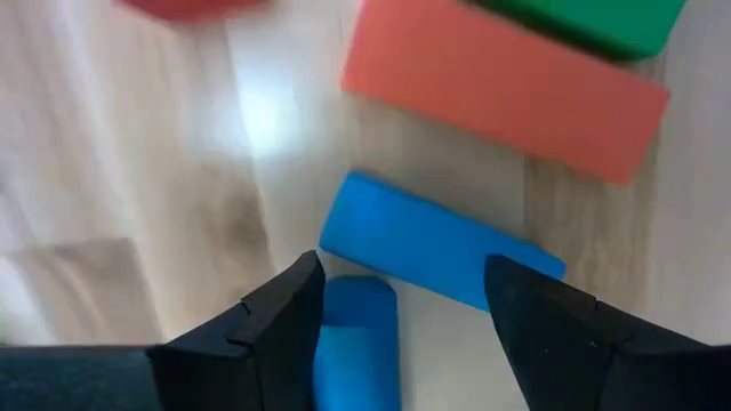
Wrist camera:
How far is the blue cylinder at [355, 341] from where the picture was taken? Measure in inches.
4.0

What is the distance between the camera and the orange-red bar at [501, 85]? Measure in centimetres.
9.9

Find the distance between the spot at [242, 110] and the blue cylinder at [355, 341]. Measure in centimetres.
7.5

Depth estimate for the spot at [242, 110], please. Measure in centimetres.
11.0

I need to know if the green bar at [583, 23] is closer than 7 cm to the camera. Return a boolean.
false

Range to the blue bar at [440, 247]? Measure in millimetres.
110

